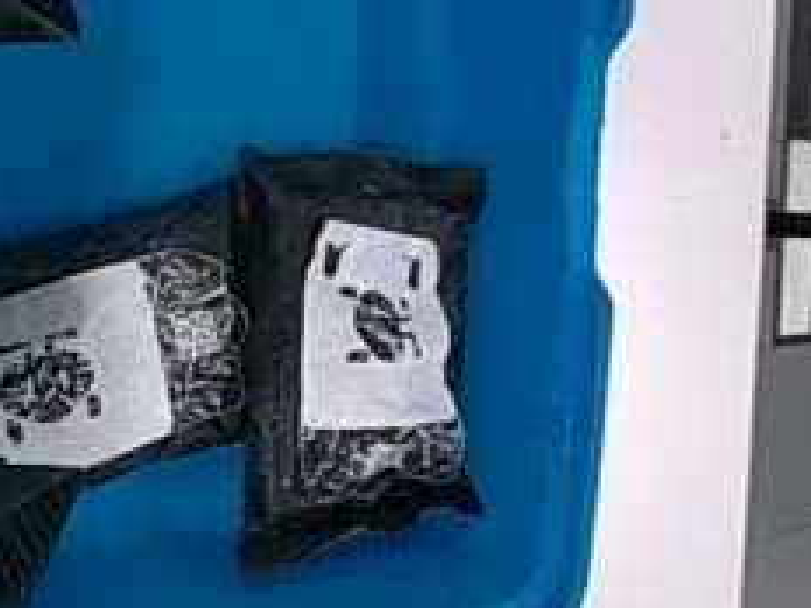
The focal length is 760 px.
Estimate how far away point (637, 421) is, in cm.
36.0
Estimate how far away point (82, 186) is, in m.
0.241
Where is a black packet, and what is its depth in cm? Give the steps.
Location: (354, 221)
Edges: (360, 155), (360, 529)
Apparent span = 529 - 155 = 374 px
Actual span ≈ 12.3 cm
Distance from the camera = focal length × actual span / apparent span = 760 × 12.3 / 374 = 25.0 cm
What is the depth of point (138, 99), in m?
0.248
